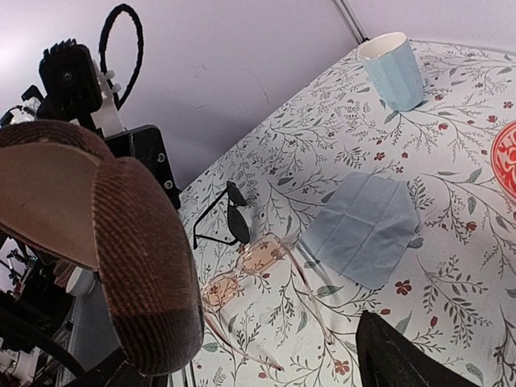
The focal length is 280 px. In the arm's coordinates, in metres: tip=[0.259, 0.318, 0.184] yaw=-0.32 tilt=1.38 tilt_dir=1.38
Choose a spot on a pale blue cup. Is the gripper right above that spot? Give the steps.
Pale blue cup: at (388, 58)
Spot straight below the gripper: (379, 382)
Offset right in the picture: about 0.170 m
Offset up in the picture: about 0.317 m
Picture right, in the arm's axes = (cos(yaw), sin(yaw)) = (cos(-0.32), sin(-0.32)) = (0.949, -0.315)
Picture up, in the arm's axes = (-sin(yaw), cos(yaw)) = (0.315, 0.949)
Move = offset right * picture right + offset up * picture up = 0.170 * (0.949, -0.315) + 0.317 * (0.315, 0.949) = (0.261, 0.247) m
New position = tip + move = (0.259, 0.318) + (0.261, 0.247) = (0.520, 0.565) m
Distance to move = sqrt(0.261^2 + 0.247^2) = 0.359 m
Lined up (within 0.02 m)? 0.359 >= 0.02, so no
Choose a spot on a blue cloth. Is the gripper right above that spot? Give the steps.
Blue cloth: at (359, 235)
Spot straight below the gripper: (379, 382)
Offset right in the picture: about 0.020 m, ignoring height (the point only appears left of the landing spot because of the viewpoint)
Offset up in the picture: about 0.165 m
Picture right, in the arm's axes = (cos(yaw), sin(yaw)) = (cos(-0.32), sin(-0.32)) = (0.949, -0.315)
Picture up, in the arm's axes = (-sin(yaw), cos(yaw)) = (0.315, 0.949)
Move = offset right * picture right + offset up * picture up = 0.020 * (0.949, -0.315) + 0.165 * (0.315, 0.949) = (0.071, 0.150) m
New position = tip + move = (0.259, 0.318) + (0.071, 0.150) = (0.330, 0.468) m
Distance to move = sqrt(0.071^2 + 0.150^2) = 0.166 m
Lined up (within 0.02 m)? 0.166 >= 0.02, so no
